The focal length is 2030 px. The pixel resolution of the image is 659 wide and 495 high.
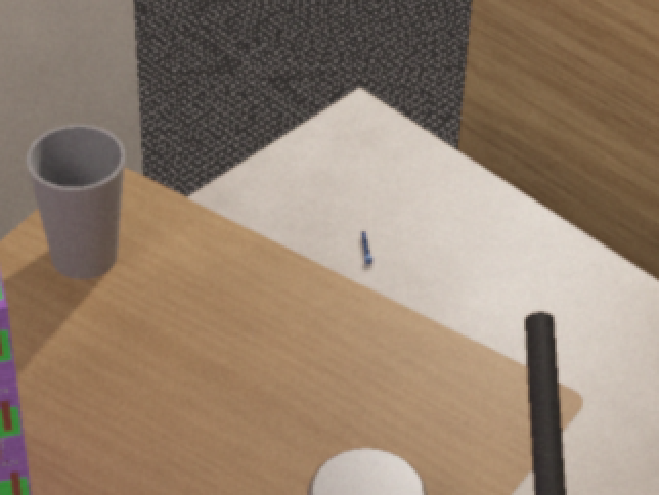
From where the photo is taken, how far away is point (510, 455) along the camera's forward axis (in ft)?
4.923

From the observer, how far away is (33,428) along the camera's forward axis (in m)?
1.506

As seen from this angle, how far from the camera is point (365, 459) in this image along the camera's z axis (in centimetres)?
144.8

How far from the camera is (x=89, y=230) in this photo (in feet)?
5.172

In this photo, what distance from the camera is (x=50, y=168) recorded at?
1601 mm

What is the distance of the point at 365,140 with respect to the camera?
1752 millimetres

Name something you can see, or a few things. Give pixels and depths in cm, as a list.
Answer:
- cup (82,211): 155.8 cm

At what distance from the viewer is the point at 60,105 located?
202.8 centimetres
